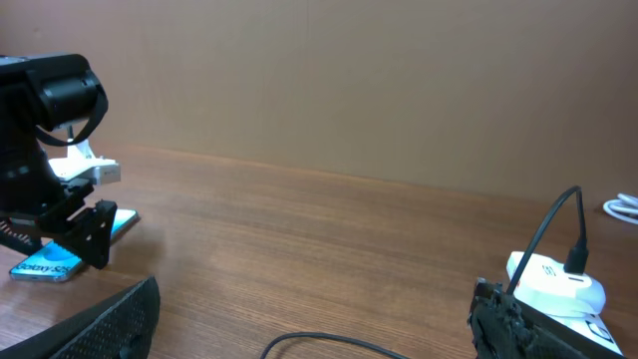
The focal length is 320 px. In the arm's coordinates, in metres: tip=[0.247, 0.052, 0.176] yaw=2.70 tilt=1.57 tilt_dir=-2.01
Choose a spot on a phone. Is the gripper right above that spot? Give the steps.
Phone: at (50, 265)
Going straight down, the gripper lands: below the image
Gap right in the image ~ -0.297 m
Gap up in the image ~ 0.214 m
Image right, in the arm's axes = (cos(yaw), sin(yaw)) = (cos(2.70), sin(2.70)) = (-0.904, 0.427)
Image up, in the arm's axes = (-sin(yaw), cos(yaw)) = (-0.427, -0.904)
Move = gap right * image right + gap up * image up = -0.297 * (-0.904, 0.427) + 0.214 * (-0.427, -0.904) = (0.177, -0.320) m
New position = tip + move = (0.247, 0.052) + (0.177, -0.320) = (0.424, -0.268) m
Length of the move = sqrt(0.177**2 + (-0.320)**2) = 0.366 m
Lined up (within 0.02 m)? 0.366 >= 0.02, so no
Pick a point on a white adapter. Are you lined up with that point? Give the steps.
White adapter: at (563, 294)
Going straight down, the gripper lands: below the image
Gap right in the image ~ 0.225 m
Gap up in the image ~ 0.148 m
Image right, in the arm's axes = (cos(yaw), sin(yaw)) = (cos(2.70), sin(2.70)) = (-0.904, 0.427)
Image up, in the arm's axes = (-sin(yaw), cos(yaw)) = (-0.427, -0.904)
Move = gap right * image right + gap up * image up = 0.225 * (-0.904, 0.427) + 0.148 * (-0.427, -0.904) = (-0.267, -0.038) m
New position = tip + move = (0.247, 0.052) + (-0.267, -0.038) = (-0.020, 0.014) m
Length of the move = sqrt((-0.267)**2 + (-0.038)**2) = 0.270 m
Lined up (within 0.02 m)? 0.270 >= 0.02, so no
